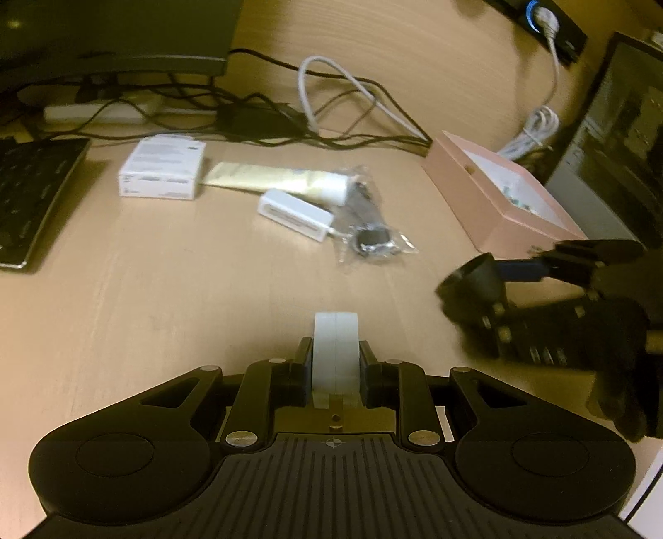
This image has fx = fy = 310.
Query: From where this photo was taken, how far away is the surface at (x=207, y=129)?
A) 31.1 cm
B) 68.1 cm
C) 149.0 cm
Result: A
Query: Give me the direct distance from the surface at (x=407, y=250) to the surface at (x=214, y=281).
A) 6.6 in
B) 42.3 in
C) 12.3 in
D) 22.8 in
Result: A
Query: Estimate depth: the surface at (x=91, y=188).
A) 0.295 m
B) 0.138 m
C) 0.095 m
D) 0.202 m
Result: D
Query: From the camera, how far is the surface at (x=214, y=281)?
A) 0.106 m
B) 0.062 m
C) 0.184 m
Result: C
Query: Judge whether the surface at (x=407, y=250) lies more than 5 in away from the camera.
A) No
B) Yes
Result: B
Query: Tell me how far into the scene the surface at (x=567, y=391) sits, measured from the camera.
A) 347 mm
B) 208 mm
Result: B
